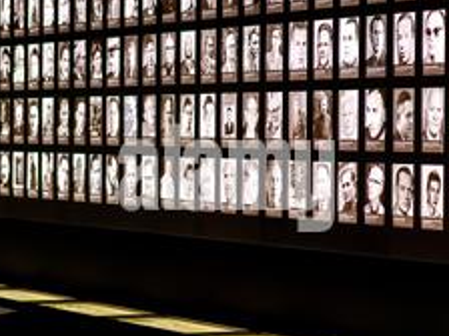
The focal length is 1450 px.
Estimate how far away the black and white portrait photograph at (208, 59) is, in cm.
865.6
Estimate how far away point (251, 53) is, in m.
8.297
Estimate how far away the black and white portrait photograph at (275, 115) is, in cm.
815.6
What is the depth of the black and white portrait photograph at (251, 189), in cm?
836.7
